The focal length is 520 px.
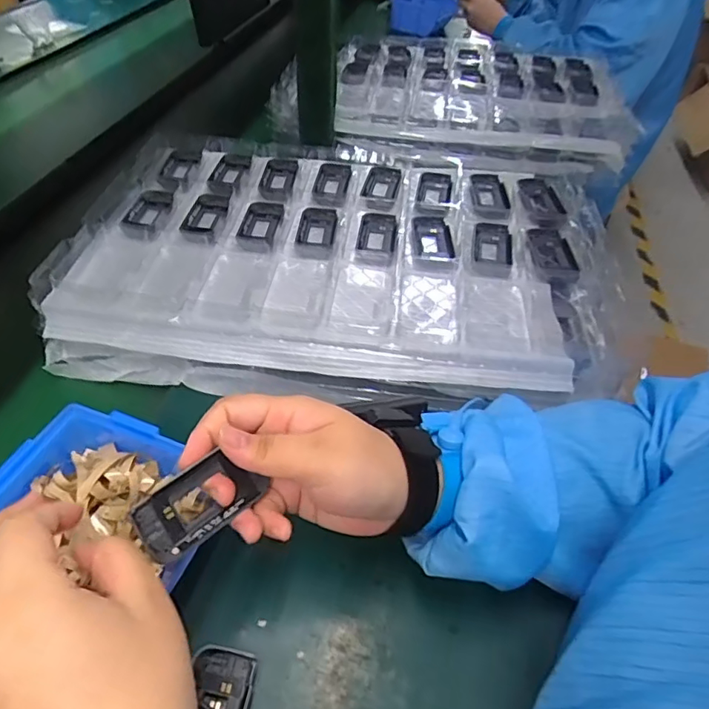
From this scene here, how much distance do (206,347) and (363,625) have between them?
0.238 metres

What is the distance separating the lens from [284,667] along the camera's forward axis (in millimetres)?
323

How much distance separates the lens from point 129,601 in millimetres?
220

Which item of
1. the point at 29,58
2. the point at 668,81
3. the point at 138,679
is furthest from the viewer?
the point at 29,58

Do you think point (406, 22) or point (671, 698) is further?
point (406, 22)

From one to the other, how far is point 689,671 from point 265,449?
0.214 meters

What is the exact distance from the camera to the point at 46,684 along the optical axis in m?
0.186

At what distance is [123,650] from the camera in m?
0.203

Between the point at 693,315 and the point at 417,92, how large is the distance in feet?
4.182

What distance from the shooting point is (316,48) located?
1.970 ft

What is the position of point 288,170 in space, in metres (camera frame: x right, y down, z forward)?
(-0.079, -0.217, 0.602)

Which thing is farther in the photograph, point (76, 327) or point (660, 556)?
point (76, 327)

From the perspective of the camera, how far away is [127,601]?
220 mm

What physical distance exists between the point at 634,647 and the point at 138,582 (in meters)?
0.231

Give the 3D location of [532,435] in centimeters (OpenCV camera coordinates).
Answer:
(11.6, 5.3, 34.3)

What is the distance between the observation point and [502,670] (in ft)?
1.099

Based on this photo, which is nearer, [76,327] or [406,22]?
[76,327]

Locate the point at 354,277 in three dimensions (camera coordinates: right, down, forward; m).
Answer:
(-0.001, -0.072, 0.482)

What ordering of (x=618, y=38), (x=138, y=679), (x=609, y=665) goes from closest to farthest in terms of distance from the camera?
1. (x=138, y=679)
2. (x=609, y=665)
3. (x=618, y=38)

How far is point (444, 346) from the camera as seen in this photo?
0.421 metres

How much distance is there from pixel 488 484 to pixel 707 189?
6.837 feet

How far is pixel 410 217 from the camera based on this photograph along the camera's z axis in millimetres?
537

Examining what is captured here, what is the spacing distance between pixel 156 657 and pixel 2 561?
7.3 cm
